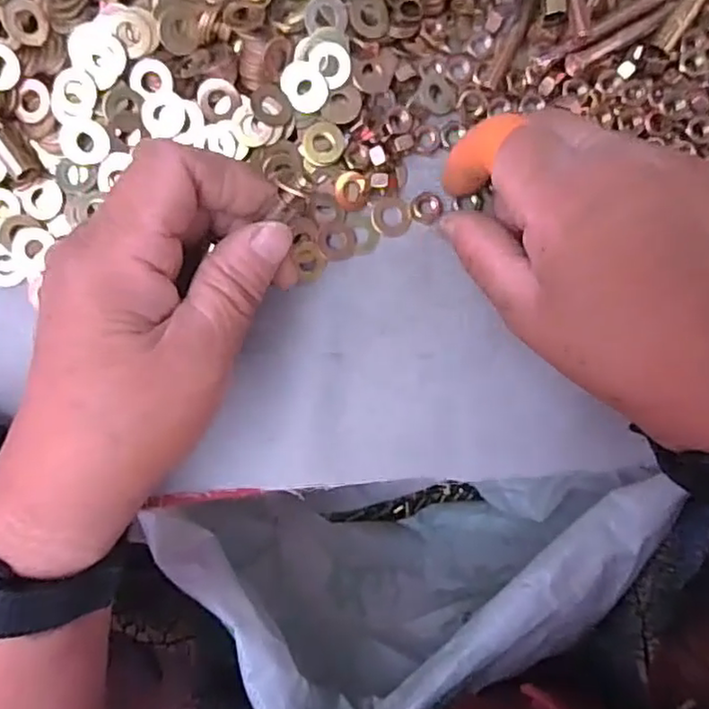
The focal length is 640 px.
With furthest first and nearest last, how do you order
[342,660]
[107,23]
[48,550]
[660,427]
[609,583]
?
[342,660]
[609,583]
[107,23]
[660,427]
[48,550]

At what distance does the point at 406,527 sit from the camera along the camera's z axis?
72.0 centimetres

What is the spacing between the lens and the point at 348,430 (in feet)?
0.872

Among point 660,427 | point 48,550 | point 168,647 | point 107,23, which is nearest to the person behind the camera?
point 48,550

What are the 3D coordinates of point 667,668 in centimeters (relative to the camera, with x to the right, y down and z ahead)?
(18.5, 18.6, 37.8)

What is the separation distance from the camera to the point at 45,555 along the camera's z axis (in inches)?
7.74

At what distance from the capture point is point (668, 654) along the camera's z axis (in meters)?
0.380

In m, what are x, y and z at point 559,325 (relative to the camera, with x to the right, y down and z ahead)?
(0.071, -0.010, 0.220)

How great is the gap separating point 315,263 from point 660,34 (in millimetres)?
173

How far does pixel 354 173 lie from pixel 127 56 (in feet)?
0.323

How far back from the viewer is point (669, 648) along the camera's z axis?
380 mm

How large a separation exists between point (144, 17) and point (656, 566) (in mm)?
413

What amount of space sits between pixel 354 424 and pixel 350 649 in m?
0.316

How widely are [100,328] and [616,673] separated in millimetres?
376

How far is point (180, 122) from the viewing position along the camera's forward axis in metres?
0.255

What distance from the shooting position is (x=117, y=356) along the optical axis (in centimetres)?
18.6

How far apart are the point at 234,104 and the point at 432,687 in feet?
1.032

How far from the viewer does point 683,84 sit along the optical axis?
0.267 meters

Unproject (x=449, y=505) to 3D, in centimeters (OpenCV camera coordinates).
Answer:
(11.0, 17.5, 74.0)

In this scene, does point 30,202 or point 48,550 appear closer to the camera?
point 48,550

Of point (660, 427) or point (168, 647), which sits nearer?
point (660, 427)

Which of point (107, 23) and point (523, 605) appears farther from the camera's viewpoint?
point (523, 605)

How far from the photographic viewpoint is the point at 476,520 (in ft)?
2.340
